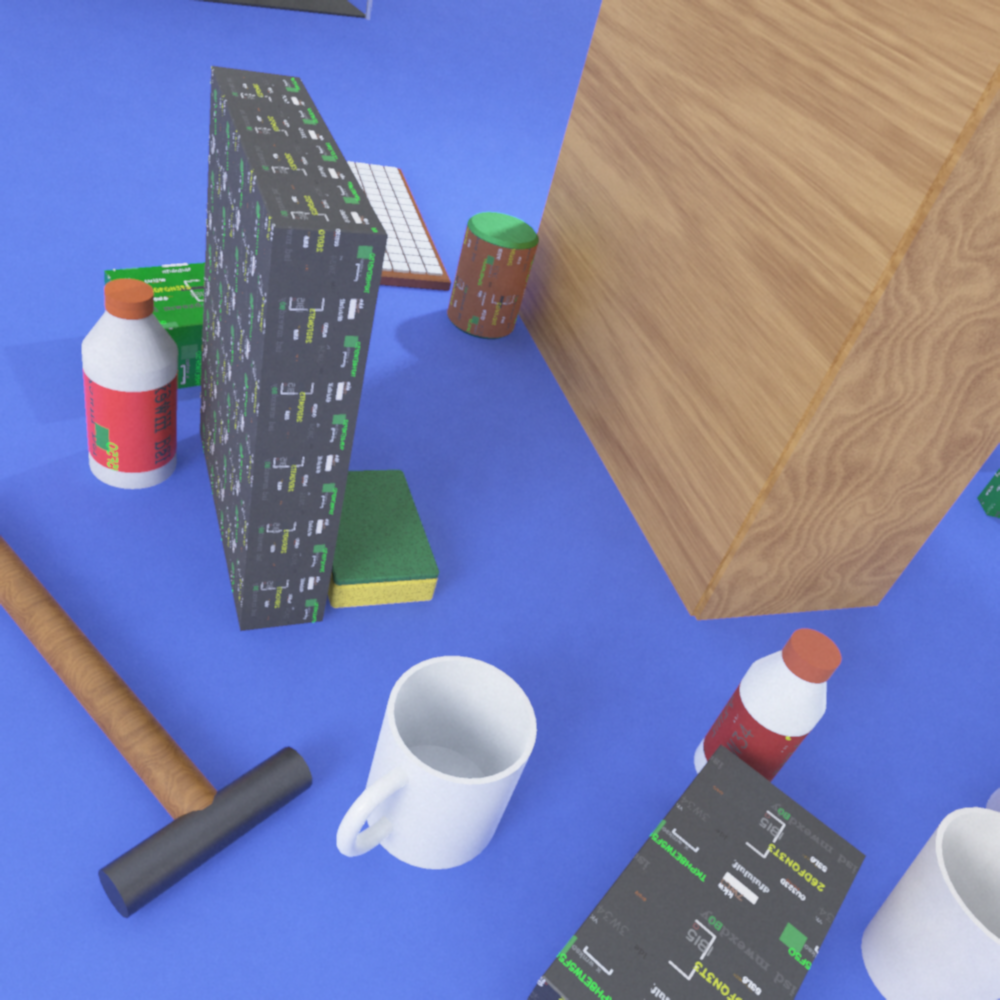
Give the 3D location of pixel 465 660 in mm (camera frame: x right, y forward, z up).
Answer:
(-19, 496, -89)

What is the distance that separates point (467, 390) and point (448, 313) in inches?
5.05

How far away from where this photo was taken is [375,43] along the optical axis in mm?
1655

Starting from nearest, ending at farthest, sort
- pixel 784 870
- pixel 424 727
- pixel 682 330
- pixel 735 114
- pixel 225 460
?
pixel 784 870, pixel 424 727, pixel 225 460, pixel 735 114, pixel 682 330

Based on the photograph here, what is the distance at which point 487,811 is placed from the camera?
1.526ft

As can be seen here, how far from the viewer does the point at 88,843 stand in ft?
1.50

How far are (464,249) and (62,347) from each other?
1.249 ft

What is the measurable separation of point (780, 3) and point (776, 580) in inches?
15.73

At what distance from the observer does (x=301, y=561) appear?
0.56 m

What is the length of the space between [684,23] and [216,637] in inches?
22.33

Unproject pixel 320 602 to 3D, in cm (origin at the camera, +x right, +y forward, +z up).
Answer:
(-11.8, 58.9, -6.7)

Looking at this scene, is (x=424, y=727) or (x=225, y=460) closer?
(x=424, y=727)

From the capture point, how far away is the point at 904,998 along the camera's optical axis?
48.7cm

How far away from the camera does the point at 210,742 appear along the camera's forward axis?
517 millimetres

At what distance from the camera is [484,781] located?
44.2cm

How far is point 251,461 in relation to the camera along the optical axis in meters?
0.50

